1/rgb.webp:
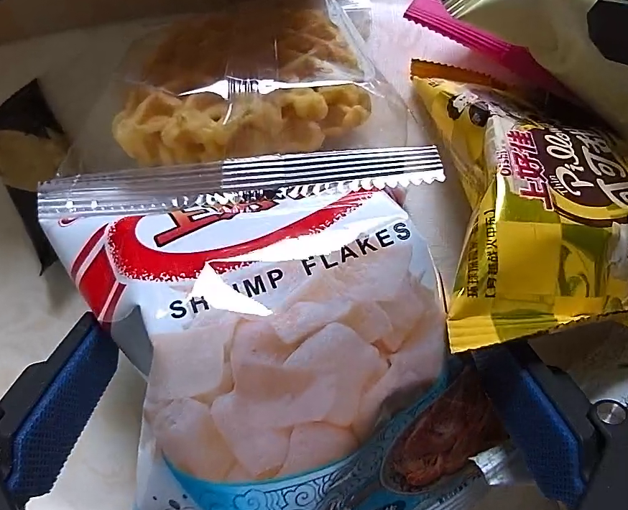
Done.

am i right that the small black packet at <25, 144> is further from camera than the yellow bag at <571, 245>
Yes.
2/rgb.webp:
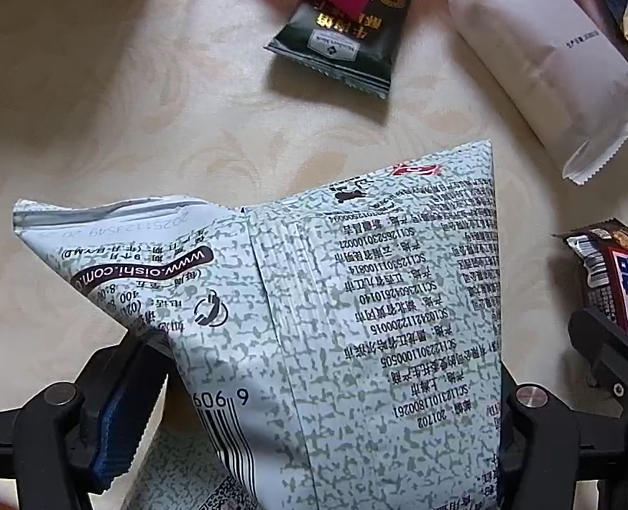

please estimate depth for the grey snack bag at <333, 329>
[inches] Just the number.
2.7
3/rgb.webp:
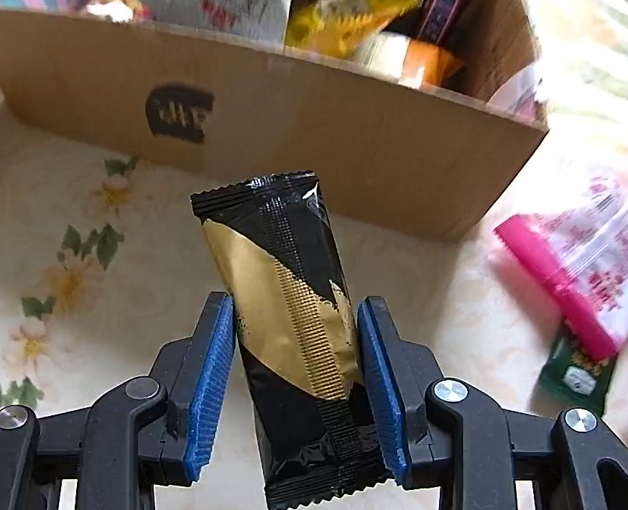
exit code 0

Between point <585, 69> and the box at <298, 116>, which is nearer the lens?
box at <298, 116>
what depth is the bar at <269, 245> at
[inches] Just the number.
4.6
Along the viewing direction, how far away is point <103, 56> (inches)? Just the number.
6.9
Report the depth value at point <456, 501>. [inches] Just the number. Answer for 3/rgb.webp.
2.2
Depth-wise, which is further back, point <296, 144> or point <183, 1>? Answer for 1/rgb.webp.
point <183, 1>
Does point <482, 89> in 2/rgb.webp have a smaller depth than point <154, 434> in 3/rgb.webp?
No.
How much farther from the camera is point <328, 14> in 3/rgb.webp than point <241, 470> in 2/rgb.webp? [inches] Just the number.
4.6
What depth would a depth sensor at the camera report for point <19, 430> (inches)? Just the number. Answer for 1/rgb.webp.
2.5
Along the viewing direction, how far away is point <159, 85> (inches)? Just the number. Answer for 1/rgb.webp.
4.6
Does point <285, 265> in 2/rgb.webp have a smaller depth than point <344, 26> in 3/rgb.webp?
Yes.
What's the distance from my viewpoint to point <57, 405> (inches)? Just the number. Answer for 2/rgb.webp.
2.8
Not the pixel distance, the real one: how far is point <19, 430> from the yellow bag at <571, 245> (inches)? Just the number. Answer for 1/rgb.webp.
4.7
